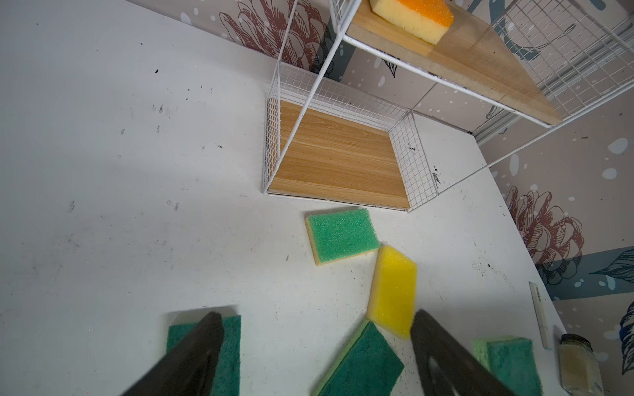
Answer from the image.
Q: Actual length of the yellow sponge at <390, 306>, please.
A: 4.5 inches
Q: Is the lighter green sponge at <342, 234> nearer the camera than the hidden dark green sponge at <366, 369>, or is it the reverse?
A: the hidden dark green sponge
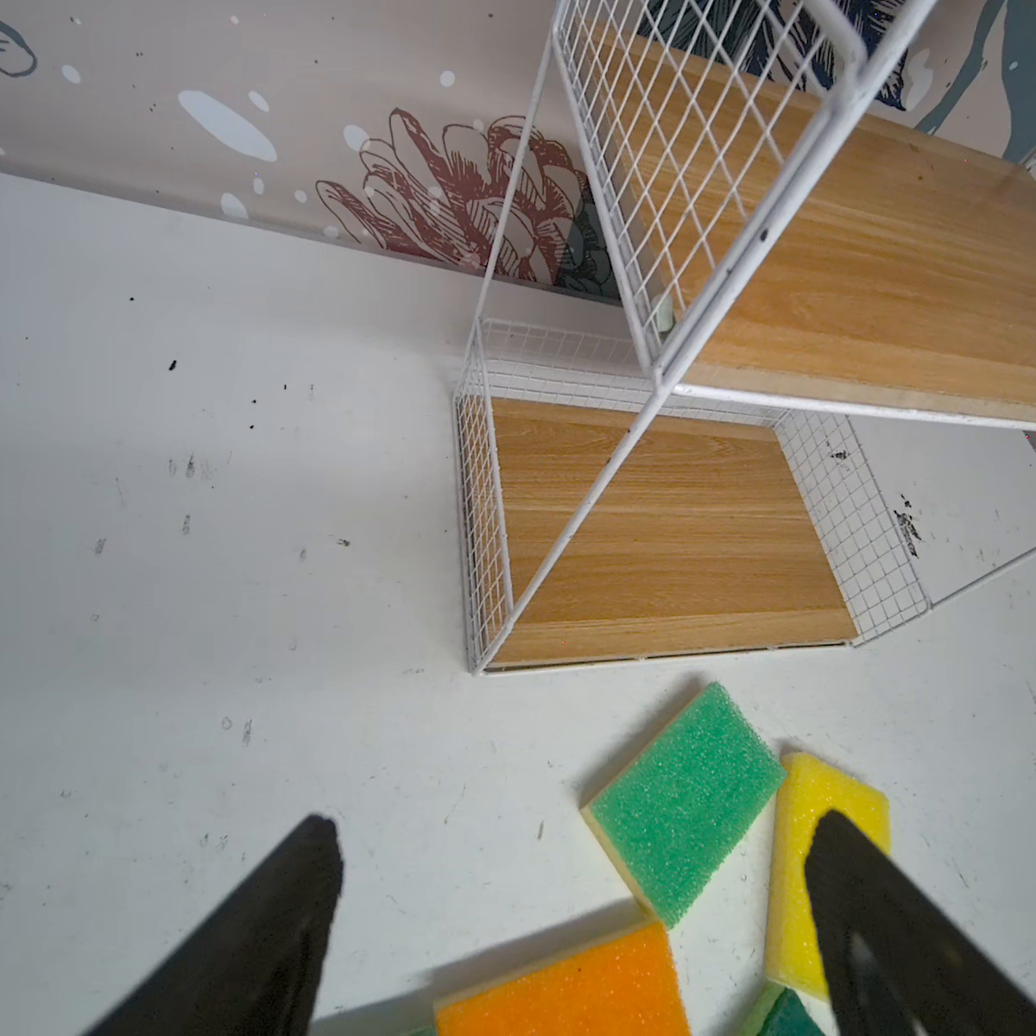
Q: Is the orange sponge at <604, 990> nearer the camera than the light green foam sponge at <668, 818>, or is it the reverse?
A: the orange sponge
